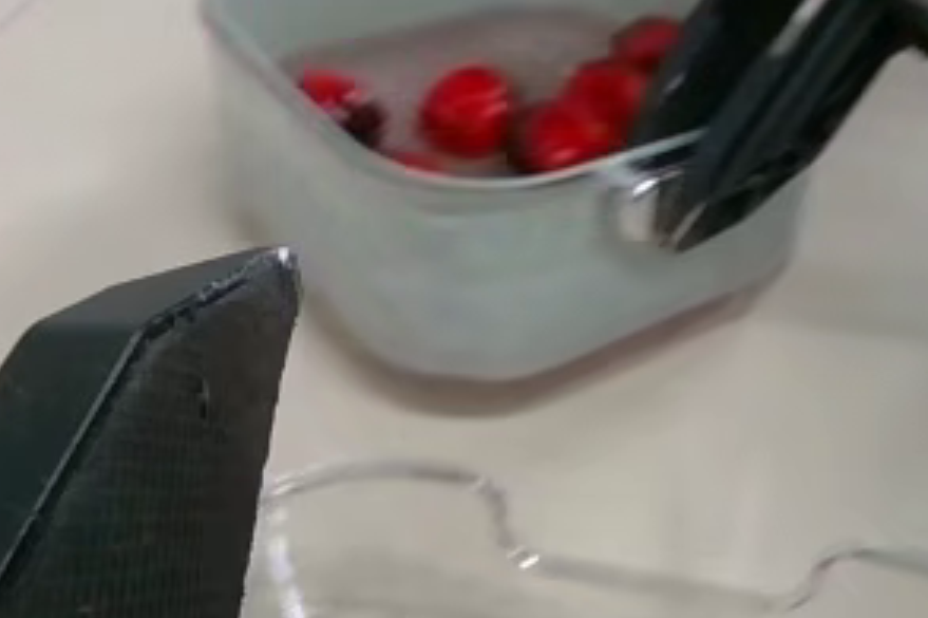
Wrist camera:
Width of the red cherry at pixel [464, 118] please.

roughly 1 inch

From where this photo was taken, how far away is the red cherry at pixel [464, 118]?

roughly 15 inches

